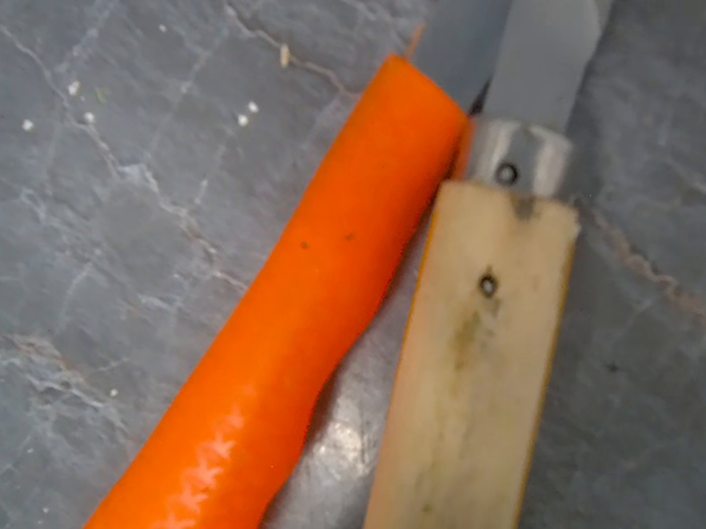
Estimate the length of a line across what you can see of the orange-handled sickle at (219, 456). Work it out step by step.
Physical span ≈ 2.1 cm
Edges: (160, 424), (278, 489)
Span in pixels = √((278 - 160)² + (489 - 424)²) = 135 px
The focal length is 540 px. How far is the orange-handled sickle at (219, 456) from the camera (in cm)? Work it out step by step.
Distance from the camera = focal length · physical span / span in pixels = 540 · 2.1 / 135 = 8.4 cm
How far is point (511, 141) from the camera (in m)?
0.077
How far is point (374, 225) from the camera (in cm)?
8.0
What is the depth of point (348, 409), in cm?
9.6
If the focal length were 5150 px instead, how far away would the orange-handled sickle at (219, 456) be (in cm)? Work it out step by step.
Distance from the camera = focal length · physical span / span in pixels = 5150 · 2.1 / 135 = 80.1 cm
